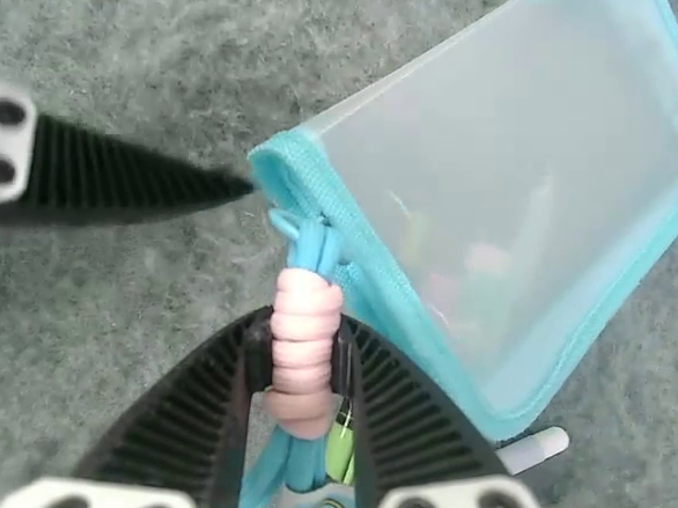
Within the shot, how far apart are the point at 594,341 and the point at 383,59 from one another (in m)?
0.169

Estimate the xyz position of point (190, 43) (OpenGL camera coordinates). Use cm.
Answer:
(-6.4, 9.0, -22.3)

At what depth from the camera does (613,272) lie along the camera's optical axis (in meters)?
0.249

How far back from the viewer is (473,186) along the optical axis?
21.6cm

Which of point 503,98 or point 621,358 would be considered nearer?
point 503,98

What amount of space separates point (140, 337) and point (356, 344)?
0.131 meters

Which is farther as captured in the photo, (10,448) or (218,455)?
(10,448)

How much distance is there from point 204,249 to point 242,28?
98mm

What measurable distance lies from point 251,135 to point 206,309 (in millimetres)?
78

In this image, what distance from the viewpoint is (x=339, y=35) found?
0.772 ft

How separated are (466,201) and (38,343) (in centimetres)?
18.3

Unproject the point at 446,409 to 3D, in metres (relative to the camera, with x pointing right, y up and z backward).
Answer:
(0.020, -0.028, -0.096)

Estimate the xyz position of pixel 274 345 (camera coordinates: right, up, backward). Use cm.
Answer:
(-1.5, -2.1, -12.2)

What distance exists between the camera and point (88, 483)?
7.5cm

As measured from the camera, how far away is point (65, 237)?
214 millimetres

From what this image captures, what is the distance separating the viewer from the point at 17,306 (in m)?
0.211

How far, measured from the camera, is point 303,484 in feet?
0.413

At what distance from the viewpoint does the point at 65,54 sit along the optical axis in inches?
8.42

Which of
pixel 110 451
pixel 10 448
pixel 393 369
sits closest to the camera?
pixel 110 451

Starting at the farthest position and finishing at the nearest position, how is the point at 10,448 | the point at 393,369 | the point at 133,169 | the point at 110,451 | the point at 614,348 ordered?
1. the point at 614,348
2. the point at 10,448
3. the point at 133,169
4. the point at 393,369
5. the point at 110,451

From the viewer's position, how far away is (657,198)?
0.255 meters

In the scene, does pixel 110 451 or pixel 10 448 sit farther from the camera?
pixel 10 448

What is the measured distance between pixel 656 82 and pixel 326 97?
16.6cm
